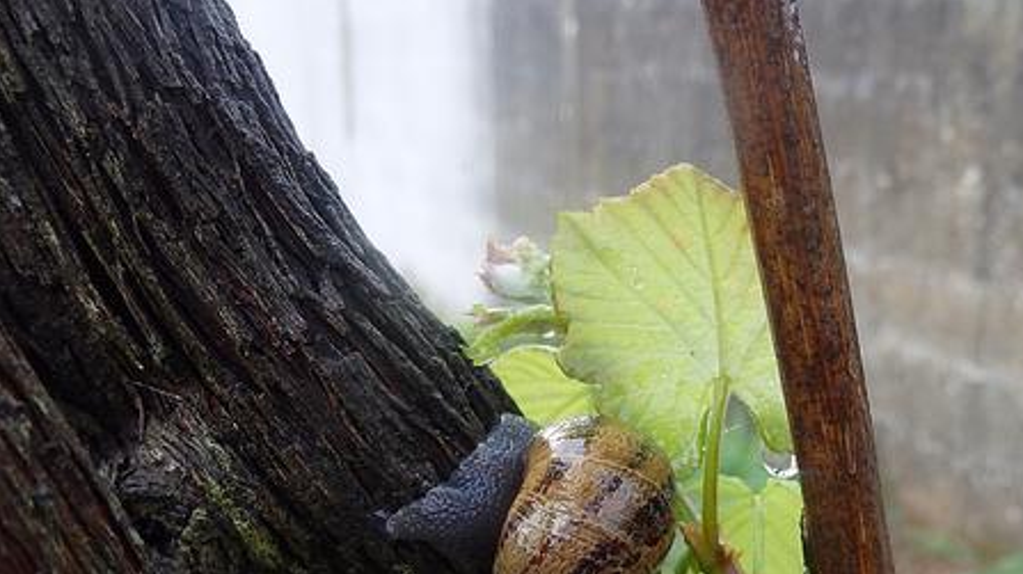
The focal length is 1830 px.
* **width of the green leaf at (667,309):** 3.7 cm.
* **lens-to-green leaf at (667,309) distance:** 25.1 cm.
